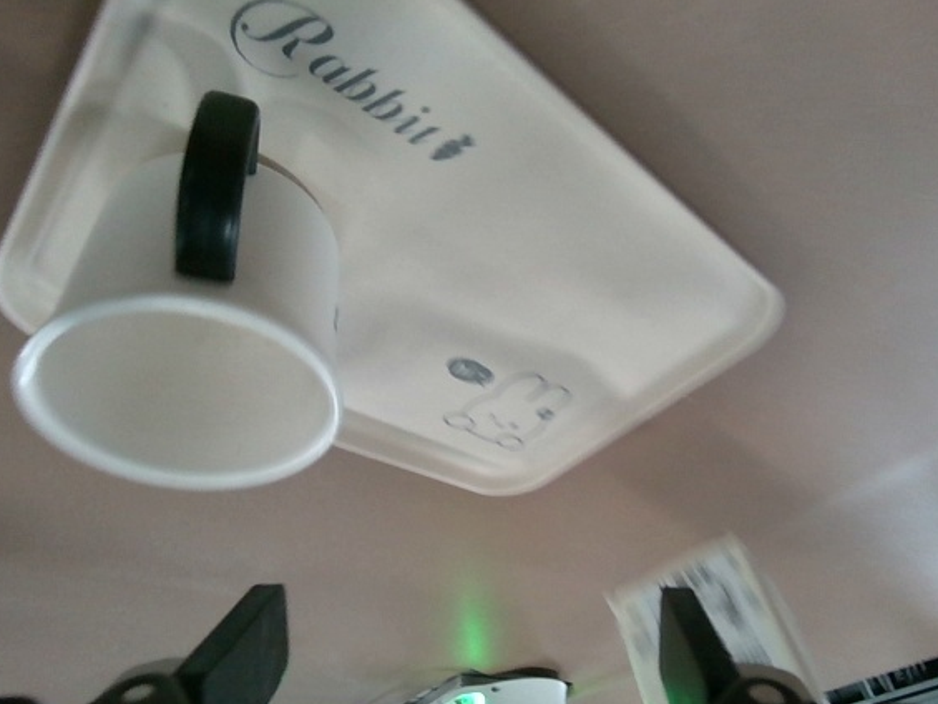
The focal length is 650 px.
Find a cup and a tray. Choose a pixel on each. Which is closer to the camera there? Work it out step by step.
Cup: pixel (178, 371), depth ≈ 24.0 cm
Tray: pixel (535, 296), depth ≈ 30.2 cm
Depths: 24.0 < 30.2
Closer to the camera: cup
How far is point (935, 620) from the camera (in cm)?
86.2
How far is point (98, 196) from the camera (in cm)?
23.3
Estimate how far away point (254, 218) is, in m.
0.209
